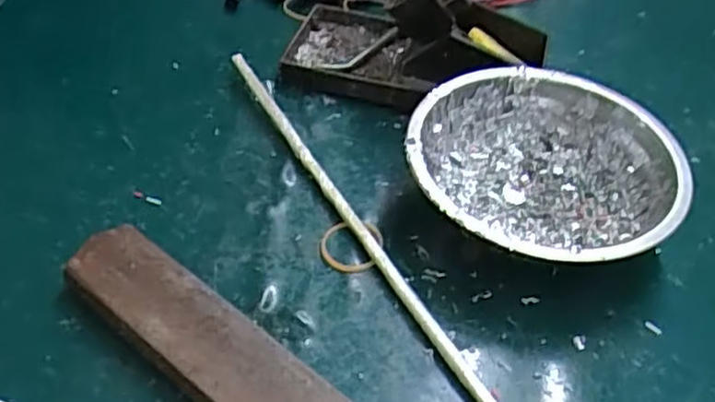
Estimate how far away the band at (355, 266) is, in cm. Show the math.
Edges: (319, 245), (383, 245)
True size ≈ 2.9 cm
Apparent size = 383 − 319 = 64 px
Focal length ≈ 720 px
Depth = focal length × true size / apparent size = 720 × 2.9 / 64 = 32.6 cm
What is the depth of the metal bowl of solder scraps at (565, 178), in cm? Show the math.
Edges: (411, 119), (689, 212)
True size ≈ 13.7 cm
Apparent size = √((689 − 411)² + (212 − 119)²) = 293 px
Depth = focal length × true size / apparent size = 720 × 13.7 / 293 = 33.7 cm
